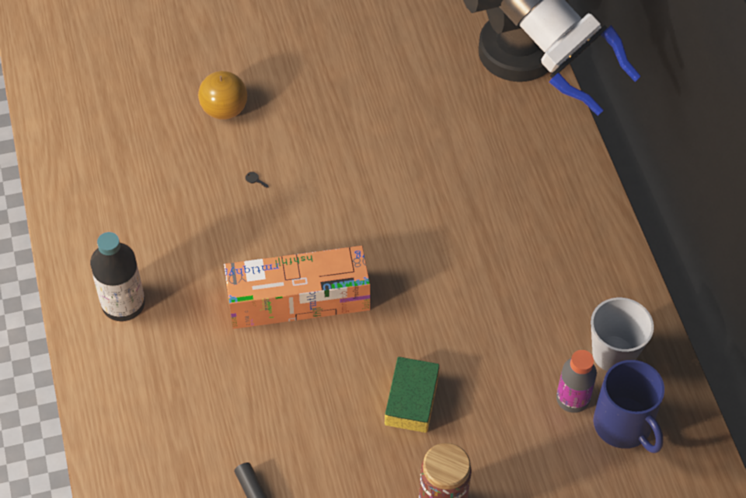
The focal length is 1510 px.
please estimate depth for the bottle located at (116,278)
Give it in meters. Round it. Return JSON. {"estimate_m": 2.1}
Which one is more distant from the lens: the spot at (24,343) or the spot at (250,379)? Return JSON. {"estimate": "spot at (24,343)"}
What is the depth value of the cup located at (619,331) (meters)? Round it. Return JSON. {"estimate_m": 2.2}
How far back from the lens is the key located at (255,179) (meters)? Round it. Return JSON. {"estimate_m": 2.3}
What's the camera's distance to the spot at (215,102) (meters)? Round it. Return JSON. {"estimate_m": 2.3}
